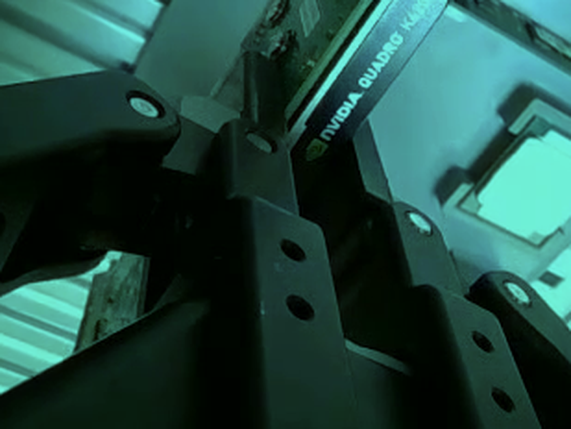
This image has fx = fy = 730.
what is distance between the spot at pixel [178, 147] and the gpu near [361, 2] 4.0 cm
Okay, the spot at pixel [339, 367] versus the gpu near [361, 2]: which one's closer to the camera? The spot at pixel [339, 367]
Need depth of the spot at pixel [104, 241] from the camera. 11.0 cm
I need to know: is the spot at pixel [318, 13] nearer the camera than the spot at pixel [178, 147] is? No
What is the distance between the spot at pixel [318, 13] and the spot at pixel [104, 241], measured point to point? 5.9 cm
